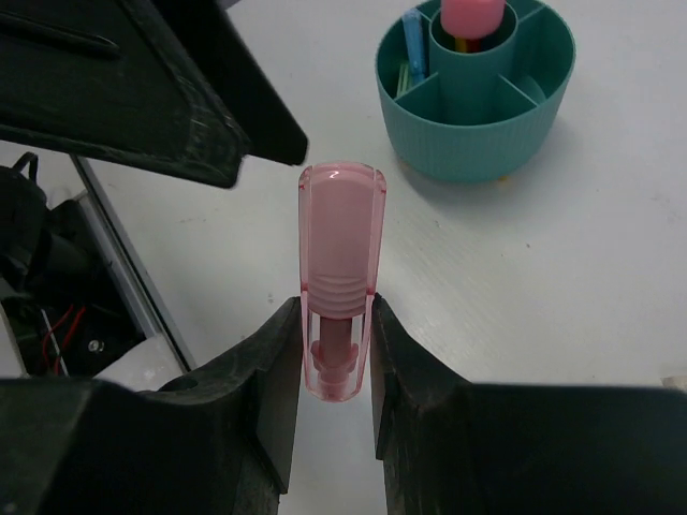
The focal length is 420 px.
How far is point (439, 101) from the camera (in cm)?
33.8
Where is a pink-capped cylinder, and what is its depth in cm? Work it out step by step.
Location: (341, 195)
Endpoints: (301, 282), (376, 282)
Size in the image = 376 - 301 = 75 px
Actual size ~ 2.4 cm
Distance from the camera = focal length * actual size / size in the image = 420 * 2.4 / 75 = 13.4 cm
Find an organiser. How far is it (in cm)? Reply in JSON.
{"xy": [440, 140], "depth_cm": 31.1}
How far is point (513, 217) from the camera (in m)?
0.360
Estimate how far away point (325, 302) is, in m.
0.134
